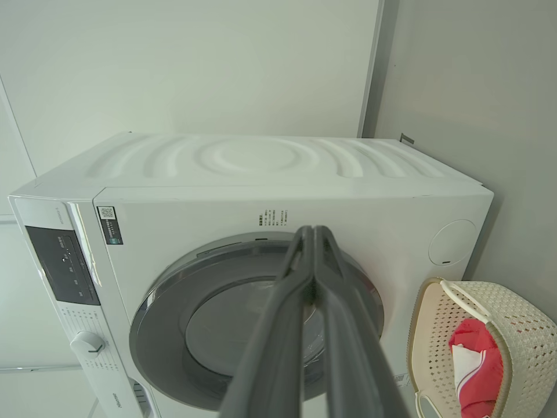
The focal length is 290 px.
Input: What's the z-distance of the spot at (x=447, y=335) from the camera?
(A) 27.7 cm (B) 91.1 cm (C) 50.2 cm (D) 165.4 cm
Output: (C)
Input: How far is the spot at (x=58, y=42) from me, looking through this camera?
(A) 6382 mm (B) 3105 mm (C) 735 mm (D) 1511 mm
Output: (C)
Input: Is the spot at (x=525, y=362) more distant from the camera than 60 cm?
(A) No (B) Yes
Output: (A)
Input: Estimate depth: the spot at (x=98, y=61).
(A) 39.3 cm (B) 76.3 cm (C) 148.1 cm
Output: (B)
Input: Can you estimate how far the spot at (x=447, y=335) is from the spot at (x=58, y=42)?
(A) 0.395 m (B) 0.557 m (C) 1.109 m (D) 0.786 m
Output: (C)
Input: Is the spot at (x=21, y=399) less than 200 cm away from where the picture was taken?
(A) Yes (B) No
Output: (A)
